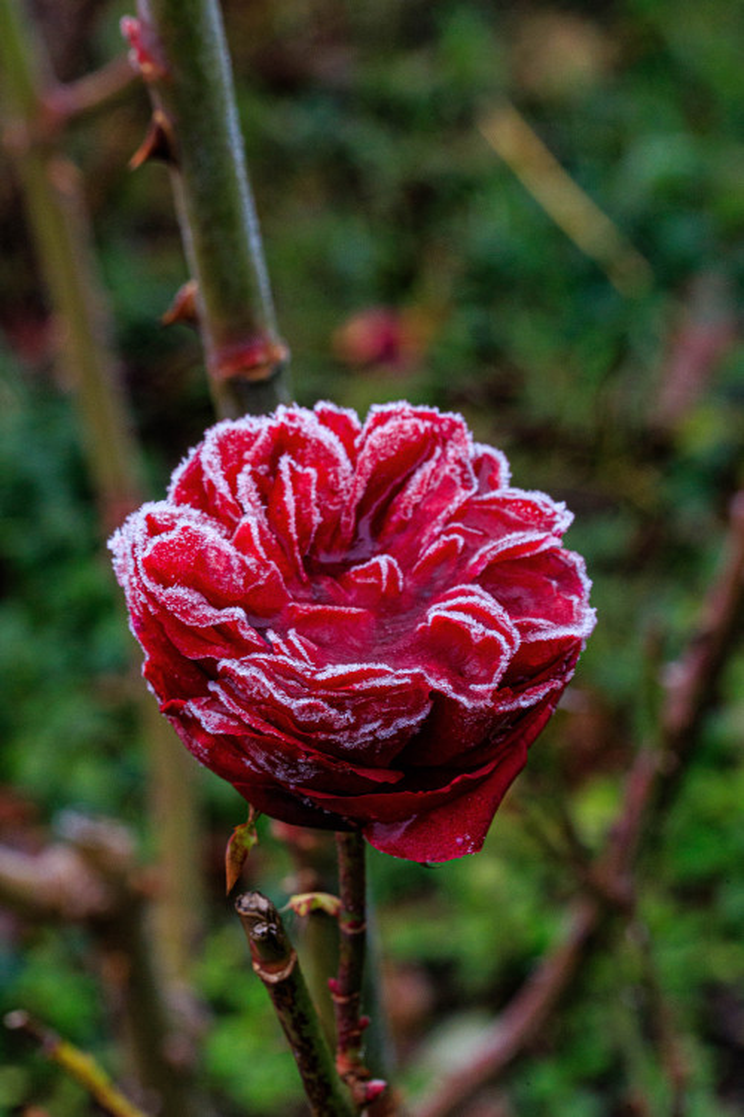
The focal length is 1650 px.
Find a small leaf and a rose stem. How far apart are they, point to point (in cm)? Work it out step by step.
Small leaf: at (240, 849), depth ≈ 23.5 cm
Rose stem: at (351, 962), depth ≈ 25.4 cm
Difference across the image ≈ 2.6 cm
Depth difference = 25.4 - 23.5 = 1.9 cm
Distance = sqrt(difference across the image^2 + depth difference^2) = sqrt(2.6^2 + 1.9^2) = 3.2 cm
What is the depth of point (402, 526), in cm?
25.5
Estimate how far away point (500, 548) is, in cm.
24.4
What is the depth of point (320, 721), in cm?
23.0
